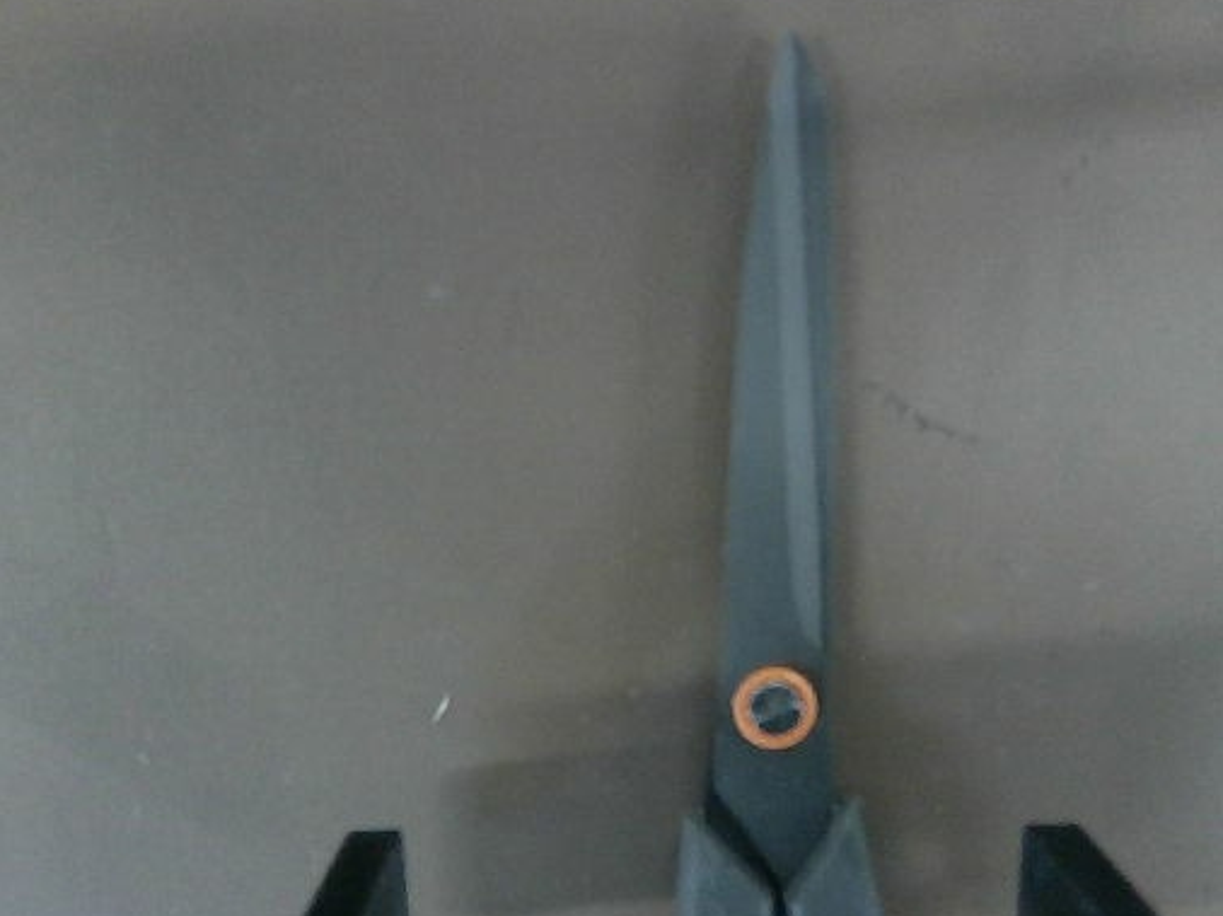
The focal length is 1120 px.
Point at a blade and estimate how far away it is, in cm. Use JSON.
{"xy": [772, 791], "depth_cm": 14.6}
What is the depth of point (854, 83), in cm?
13.6
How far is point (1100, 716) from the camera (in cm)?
14.6
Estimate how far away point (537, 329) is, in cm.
14.0
